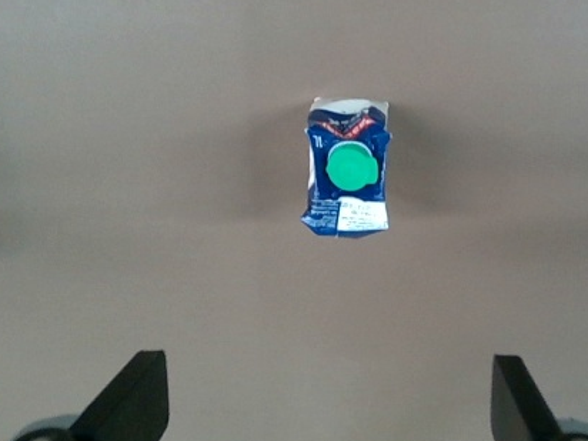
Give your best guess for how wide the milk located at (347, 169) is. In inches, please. about 2.0 inches
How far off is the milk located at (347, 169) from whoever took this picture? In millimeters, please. about 376 millimeters
